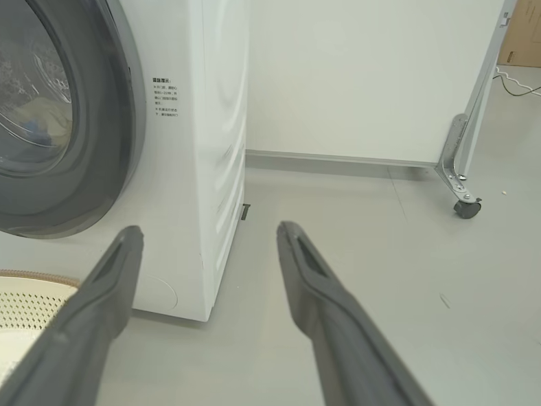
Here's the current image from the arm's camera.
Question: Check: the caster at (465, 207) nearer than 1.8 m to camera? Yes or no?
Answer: Yes.

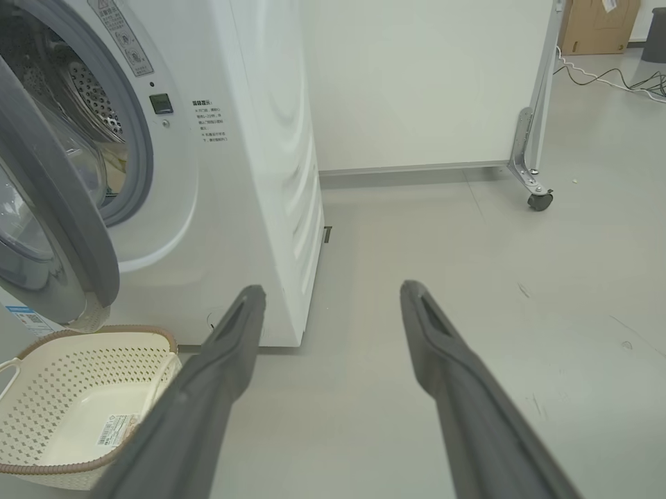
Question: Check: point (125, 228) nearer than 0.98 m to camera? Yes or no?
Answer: Yes.

